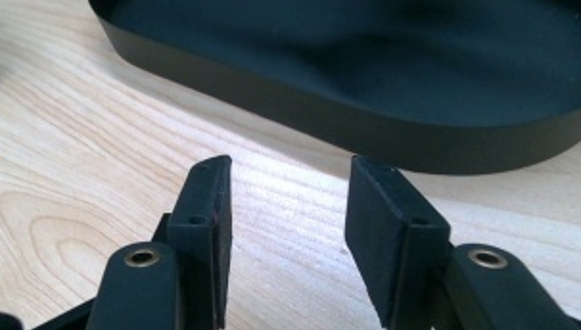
Question: Depth order question: does the surface at (357, 18) come after the surface at (534, 210) going away from the camera? (yes/no)
Answer: yes

Question: Depth order question: does the surface at (48, 89) come after the tray at (388, 142) going away from the camera? (yes/no)
Answer: yes

Question: Depth order question: does the surface at (87, 54) come after the surface at (129, 206) going away from the camera? (yes/no)
Answer: yes

Question: Depth order question: does the surface at (20, 169) come after the surface at (190, 231) going away from the camera? (yes/no)
Answer: yes

Question: How far off is the tray at (388, 142) from the surface at (48, 89) (inches)? Round it. Just the number.
Answer: 8

